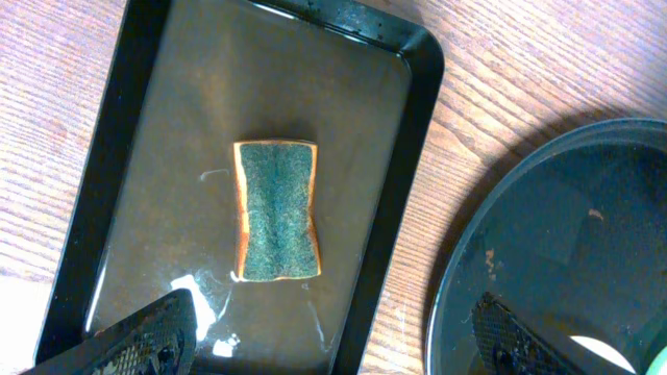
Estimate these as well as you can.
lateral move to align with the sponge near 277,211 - Left by 4 centimetres
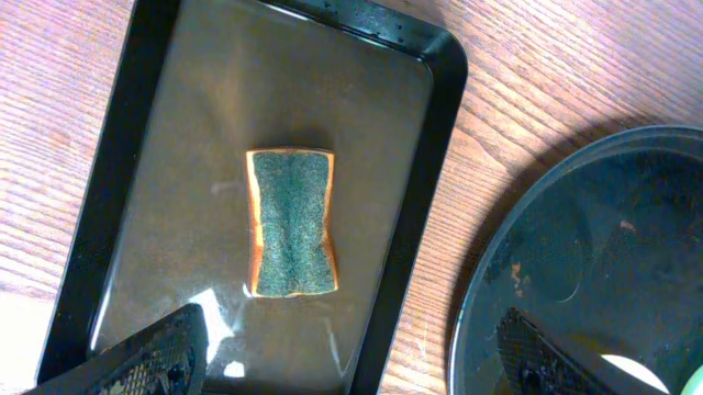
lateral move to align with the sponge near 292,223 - Left by 4 centimetres
